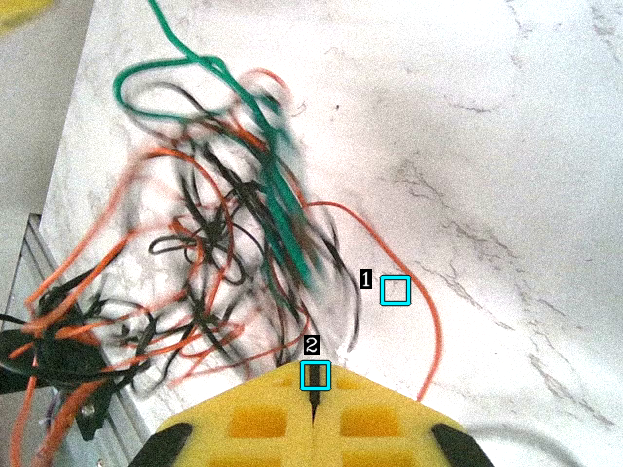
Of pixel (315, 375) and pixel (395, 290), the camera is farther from pixel (395, 290).
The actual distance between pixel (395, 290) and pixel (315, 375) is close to 10 cm.
